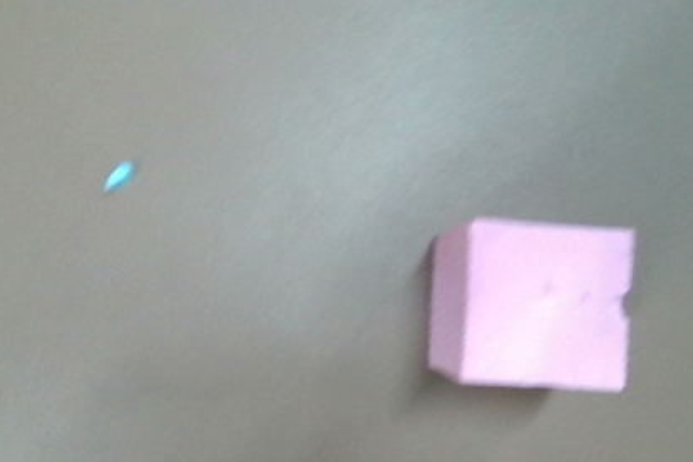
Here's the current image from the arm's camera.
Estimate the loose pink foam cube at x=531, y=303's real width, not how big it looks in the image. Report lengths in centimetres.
7.6 cm.
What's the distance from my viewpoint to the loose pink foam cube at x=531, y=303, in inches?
9.5 in.
